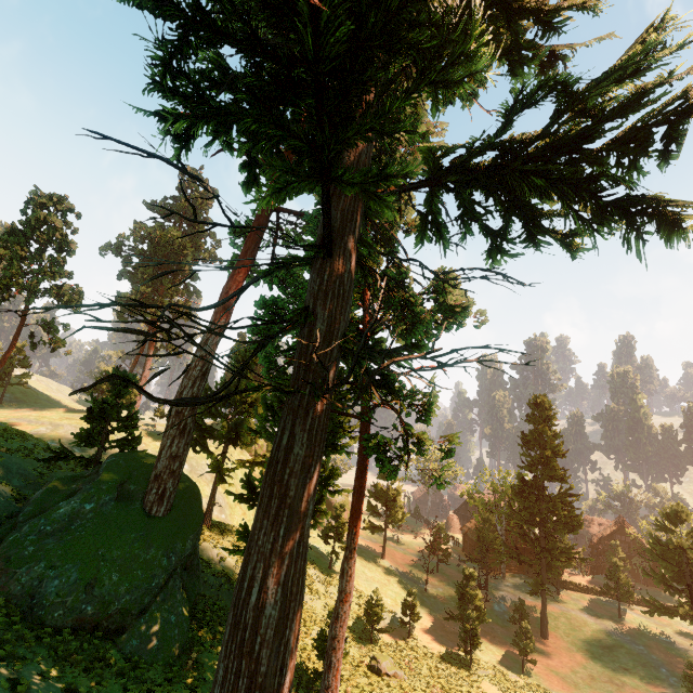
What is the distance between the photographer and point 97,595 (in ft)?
46.7

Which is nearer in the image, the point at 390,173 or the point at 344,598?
the point at 390,173

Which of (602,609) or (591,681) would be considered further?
(602,609)

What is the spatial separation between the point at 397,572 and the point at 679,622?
3385cm

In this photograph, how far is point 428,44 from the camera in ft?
21.8

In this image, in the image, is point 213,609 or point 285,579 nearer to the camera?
point 285,579

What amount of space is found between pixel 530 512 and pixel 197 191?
217 feet

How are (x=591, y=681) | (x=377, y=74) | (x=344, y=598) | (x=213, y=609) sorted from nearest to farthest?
(x=377, y=74)
(x=344, y=598)
(x=213, y=609)
(x=591, y=681)

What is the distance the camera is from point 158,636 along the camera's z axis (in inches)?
592

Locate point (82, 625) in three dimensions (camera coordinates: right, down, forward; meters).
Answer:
(-10.42, 11.01, 13.69)

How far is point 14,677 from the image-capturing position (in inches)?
405

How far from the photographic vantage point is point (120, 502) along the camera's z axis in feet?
60.5

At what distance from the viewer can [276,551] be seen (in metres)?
7.92

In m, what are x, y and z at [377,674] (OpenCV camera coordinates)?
(1.79, 18.98, 20.08)

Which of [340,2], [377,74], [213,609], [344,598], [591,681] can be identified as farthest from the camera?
[591,681]

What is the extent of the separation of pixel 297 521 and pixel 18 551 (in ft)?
47.5

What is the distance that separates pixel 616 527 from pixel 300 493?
2753 inches

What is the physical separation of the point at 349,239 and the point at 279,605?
958 centimetres

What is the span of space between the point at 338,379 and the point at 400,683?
17709 mm

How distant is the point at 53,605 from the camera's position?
525 inches

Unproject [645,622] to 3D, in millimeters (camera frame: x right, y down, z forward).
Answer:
(34400, 31663, 39812)

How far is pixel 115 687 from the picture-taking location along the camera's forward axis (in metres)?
12.5

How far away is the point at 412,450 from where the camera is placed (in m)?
14.1
